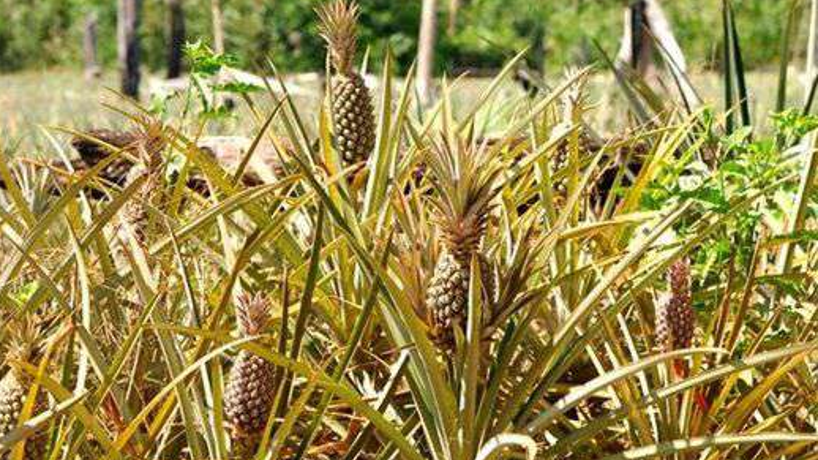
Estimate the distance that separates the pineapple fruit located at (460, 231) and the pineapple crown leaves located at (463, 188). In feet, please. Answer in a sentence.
They're about 0.2 ft apart.
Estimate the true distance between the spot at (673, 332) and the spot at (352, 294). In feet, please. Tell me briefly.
approx 1.8 ft
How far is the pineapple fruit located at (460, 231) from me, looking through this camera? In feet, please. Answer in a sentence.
Its depth is about 9.8 ft.
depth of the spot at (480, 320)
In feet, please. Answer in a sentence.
The spot at (480, 320) sits about 9.9 ft away.
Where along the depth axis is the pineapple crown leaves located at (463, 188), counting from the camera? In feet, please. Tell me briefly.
Looks like 9.7 ft.
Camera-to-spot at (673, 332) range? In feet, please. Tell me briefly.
Roughly 10.5 ft.
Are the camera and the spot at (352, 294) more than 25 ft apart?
No.
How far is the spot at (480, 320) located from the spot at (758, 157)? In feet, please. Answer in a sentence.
The distance is about 2.3 ft.
